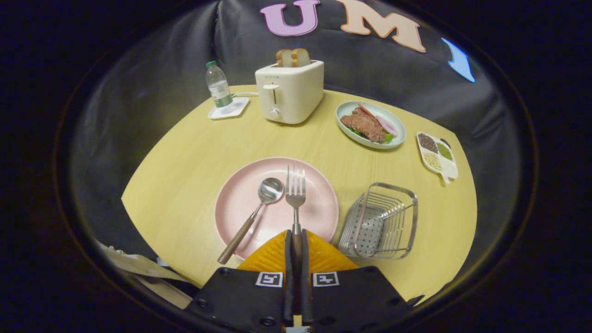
Q1. From the camera's viewpoint, is the spot at (375,72) closer in than the white toaster @ (290,90)?
A1. No

Q2. From the camera's viewpoint, is the spot at (277,92) closer in than the spot at (264,237)?
A2. No

Q3. From the camera's viewpoint, is the spot at (240,212) closer in than the spot at (330,164)?
A3. Yes

Q4. From the camera's viewpoint, is the spot at (274,97) closer in than the pink plate @ (240,203)?
A4. No

Q5. From the camera's viewpoint, is the spoon @ (259,208) closer in than the spot at (394,97)?
A5. Yes

Q6. In three-dimensional space, how far apart are the spoon @ (259,208) and the spot at (274,97) in cm? Roughly is fine. Don't use digits.
A6. Twenty-seven centimetres

Q7. distance from the pink plate @ (240,203) to the white toaster @ (290,90) in cm? Roughly is fine. Don't use digits.
A7. Twenty-eight centimetres

